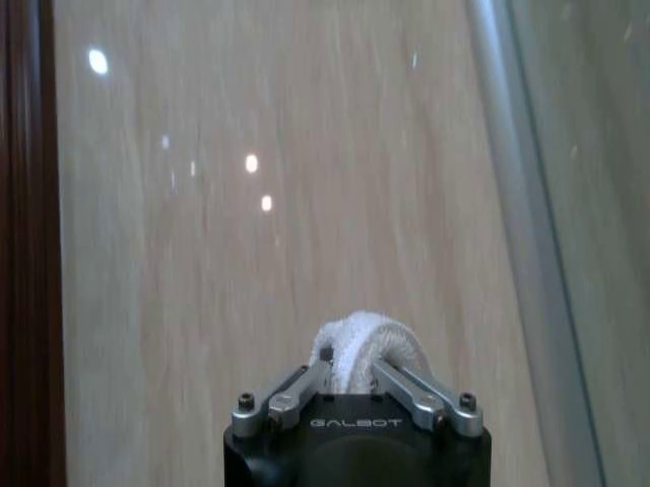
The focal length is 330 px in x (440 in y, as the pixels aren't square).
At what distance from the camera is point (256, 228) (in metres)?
0.359

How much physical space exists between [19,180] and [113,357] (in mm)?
169

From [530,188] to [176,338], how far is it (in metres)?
0.398

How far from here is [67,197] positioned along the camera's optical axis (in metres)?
0.351

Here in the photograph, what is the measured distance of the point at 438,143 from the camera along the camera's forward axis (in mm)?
385

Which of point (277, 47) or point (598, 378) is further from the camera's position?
point (277, 47)

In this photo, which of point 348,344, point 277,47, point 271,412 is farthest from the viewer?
point 277,47

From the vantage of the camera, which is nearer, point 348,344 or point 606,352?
point 348,344

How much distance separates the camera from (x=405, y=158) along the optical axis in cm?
38.0

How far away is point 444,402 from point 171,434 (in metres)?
0.296

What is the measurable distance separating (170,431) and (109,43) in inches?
13.29

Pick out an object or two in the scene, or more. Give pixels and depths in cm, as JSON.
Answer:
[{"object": "towel", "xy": [359, 348], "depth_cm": 16.9}]

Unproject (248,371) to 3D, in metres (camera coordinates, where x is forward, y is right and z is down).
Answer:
(0.338, -0.084, 0.095)

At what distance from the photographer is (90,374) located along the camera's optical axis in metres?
0.329

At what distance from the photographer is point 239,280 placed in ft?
1.149

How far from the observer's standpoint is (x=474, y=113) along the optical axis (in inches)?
15.45

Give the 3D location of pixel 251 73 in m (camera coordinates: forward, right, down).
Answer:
(0.386, -0.092, -0.155)

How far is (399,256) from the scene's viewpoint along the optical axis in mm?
364
